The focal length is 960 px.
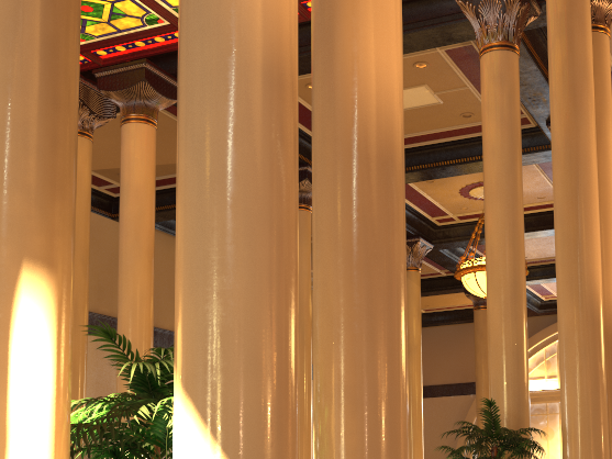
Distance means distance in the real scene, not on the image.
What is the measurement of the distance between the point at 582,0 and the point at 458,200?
8.33 m

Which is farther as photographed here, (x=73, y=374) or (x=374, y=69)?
(x=73, y=374)

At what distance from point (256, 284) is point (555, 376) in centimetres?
2236

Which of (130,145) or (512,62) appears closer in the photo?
(512,62)

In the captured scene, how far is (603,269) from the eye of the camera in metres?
7.77

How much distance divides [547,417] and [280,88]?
22.2 m

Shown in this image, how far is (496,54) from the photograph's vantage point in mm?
8721

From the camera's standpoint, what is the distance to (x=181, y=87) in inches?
116

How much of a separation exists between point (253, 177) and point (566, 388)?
477 centimetres

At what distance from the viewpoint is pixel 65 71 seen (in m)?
3.37

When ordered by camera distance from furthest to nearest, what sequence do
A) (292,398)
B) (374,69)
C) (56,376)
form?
1. (374,69)
2. (56,376)
3. (292,398)

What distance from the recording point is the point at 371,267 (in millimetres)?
3446

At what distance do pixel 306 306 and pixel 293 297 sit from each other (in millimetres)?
10344

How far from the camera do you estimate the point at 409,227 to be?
16454 mm

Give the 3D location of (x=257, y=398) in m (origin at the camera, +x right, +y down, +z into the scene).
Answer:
(-0.13, 0.46, 2.61)

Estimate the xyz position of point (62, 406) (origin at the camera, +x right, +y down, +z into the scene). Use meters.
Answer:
(-0.76, 0.56, 3.10)

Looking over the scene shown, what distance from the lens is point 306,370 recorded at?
12847mm

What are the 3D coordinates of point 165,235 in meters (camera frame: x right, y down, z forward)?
(-2.38, 0.14, 17.15)

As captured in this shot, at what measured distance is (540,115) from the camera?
38.0 feet

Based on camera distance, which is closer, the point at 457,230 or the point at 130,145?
the point at 130,145

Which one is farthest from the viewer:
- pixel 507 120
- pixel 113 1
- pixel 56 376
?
pixel 113 1

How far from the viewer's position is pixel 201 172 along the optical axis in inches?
110

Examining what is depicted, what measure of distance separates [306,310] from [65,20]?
9.85 metres
